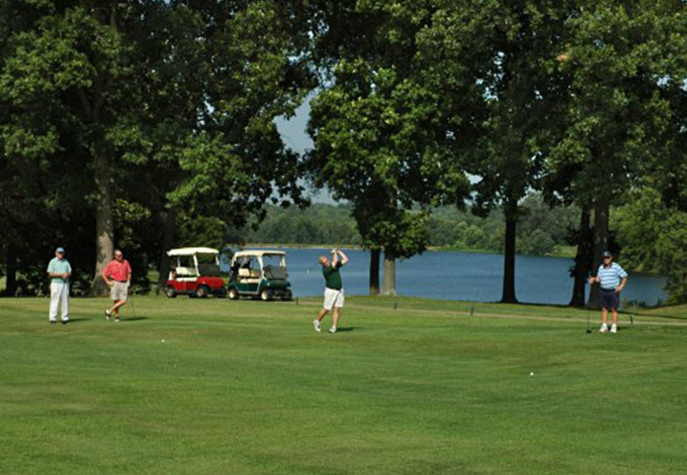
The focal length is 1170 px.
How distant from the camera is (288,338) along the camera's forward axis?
29.7 m

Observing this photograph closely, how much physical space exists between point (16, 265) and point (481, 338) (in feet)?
155

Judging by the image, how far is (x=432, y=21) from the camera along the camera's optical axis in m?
54.0

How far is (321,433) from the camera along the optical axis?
1526 centimetres

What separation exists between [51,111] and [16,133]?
198 cm

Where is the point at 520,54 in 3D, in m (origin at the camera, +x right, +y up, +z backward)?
(8.22, 8.48, -54.31)

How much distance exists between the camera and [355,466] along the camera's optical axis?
12.9 meters

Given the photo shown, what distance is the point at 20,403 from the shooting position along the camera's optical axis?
17.2 meters

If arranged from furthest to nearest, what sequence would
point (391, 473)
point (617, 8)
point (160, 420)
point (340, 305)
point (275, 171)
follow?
point (275, 171) → point (617, 8) → point (340, 305) → point (160, 420) → point (391, 473)

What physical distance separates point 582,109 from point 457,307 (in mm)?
10151

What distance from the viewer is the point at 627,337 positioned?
29.9 meters

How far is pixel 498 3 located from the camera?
52.2 m

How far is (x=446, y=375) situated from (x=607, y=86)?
30.9m

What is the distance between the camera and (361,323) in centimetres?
3575

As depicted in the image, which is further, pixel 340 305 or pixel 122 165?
pixel 122 165

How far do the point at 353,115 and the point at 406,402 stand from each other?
3880cm

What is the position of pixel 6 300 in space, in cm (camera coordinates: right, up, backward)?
(-1454, -270, -5056)

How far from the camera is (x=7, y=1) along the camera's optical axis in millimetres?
53094

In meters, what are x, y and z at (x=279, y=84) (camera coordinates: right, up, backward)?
(-3.39, 8.10, -62.03)

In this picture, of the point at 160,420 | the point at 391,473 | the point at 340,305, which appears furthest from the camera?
the point at 340,305

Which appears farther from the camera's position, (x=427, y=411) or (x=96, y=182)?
(x=96, y=182)

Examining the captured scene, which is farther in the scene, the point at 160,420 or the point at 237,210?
the point at 237,210

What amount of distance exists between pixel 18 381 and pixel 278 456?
26.8 ft
